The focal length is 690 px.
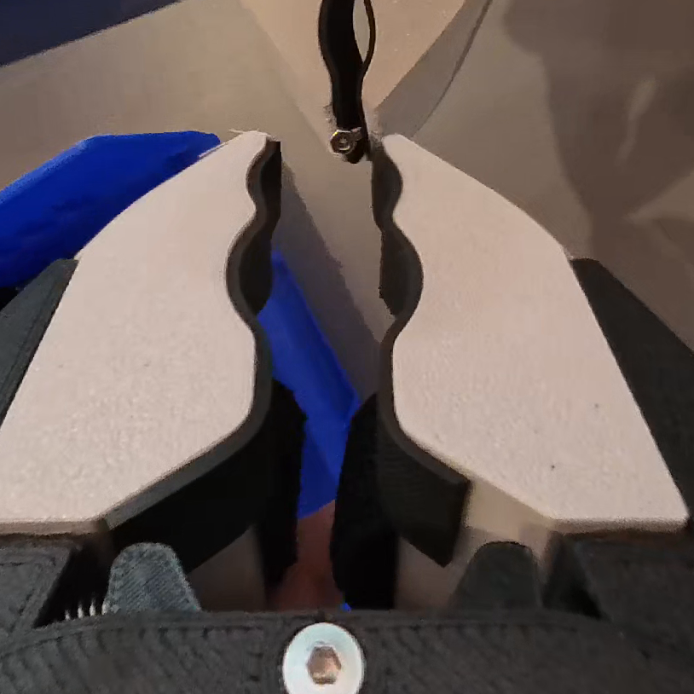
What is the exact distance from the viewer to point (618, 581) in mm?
65

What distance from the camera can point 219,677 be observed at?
0.055 meters

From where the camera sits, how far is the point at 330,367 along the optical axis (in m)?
0.313

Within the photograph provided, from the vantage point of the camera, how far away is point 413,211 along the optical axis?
0.333ft

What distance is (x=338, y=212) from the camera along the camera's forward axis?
1.052 feet

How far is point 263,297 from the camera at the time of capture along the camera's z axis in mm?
108
